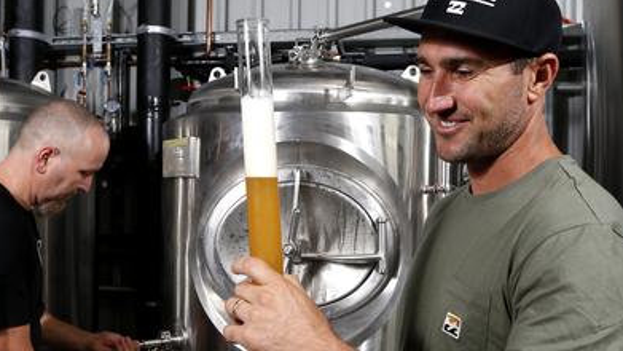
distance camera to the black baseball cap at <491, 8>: 47 in
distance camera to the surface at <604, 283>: 43 in
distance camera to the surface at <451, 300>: 52 in
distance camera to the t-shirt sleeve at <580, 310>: 43 in
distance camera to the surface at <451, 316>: 51 in
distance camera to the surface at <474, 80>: 49 in
